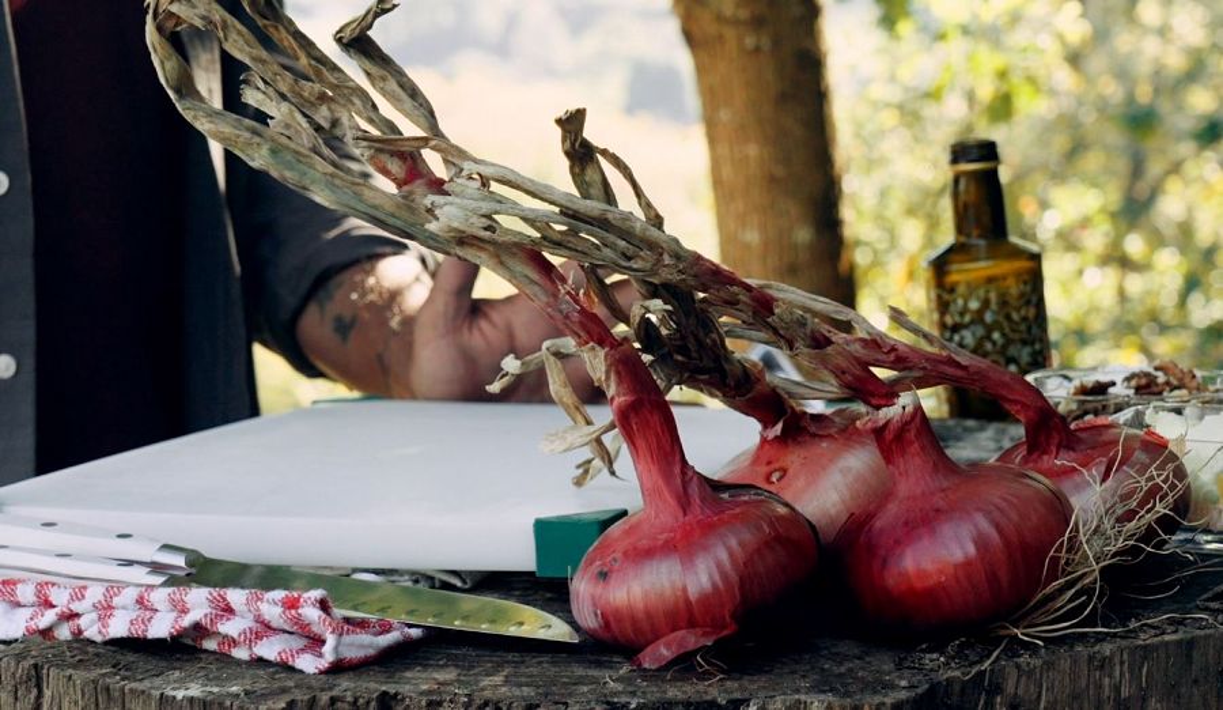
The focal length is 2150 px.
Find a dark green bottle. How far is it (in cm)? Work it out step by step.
Position in the image: (987, 280)
Opposite edges: (970, 139), (1003, 416)
Size in the image = √((1003 - 970)² + (416 - 139)²) = 279 px
Real size ≈ 15.9 cm
Distance from the camera = focal length · real size / size in the image = 2150 · 15.9 / 279 = 122.5 cm
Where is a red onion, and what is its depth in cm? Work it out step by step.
Position in the image: (1048, 434)
Opposite edges: (830, 306), (1186, 513)
Size in the image = √((1186 - 830)² + (513 - 306)²) = 412 px
Real size ≈ 16.3 cm
Distance from the camera = focal length · real size / size in the image = 2150 · 16.3 / 412 = 85.1 cm
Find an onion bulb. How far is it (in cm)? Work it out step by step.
Position in the image: (681, 540)
Opposite edges: (627, 344), (705, 644)
Size in the image = √((705 - 627)² + (644 - 344)²) = 310 px
Real size ≈ 11.3 cm
Distance from the camera = focal length · real size / size in the image = 2150 · 11.3 / 310 = 78.4 cm
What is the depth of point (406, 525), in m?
0.895
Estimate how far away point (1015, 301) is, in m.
1.221
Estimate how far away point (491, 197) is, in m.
0.783
